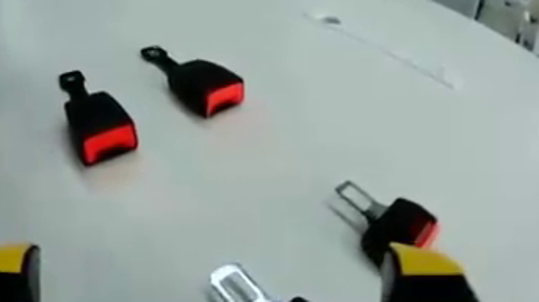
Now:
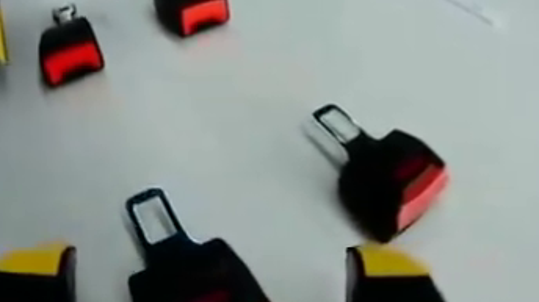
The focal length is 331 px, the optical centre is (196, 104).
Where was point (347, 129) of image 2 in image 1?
[362, 200]
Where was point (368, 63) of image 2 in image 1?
[362, 138]
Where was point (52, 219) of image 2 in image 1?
[128, 301]
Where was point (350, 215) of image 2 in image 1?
[371, 265]
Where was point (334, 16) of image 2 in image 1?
[327, 93]
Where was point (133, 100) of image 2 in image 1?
[175, 182]
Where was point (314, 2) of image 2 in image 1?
[307, 79]
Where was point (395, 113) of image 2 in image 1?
[389, 181]
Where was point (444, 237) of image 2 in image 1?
hidden
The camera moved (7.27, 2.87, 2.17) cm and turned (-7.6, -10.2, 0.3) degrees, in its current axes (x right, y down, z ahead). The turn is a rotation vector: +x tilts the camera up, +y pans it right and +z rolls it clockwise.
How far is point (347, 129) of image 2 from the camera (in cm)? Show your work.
Same point in image 1: (362, 200)
Lens distortion: too large to triangulate
Estimated depth ≈ 17.9 cm
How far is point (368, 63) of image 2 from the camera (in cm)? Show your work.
Same point in image 1: (362, 138)
Lens distortion: too large to triangulate
Estimated depth ≈ 24.0 cm
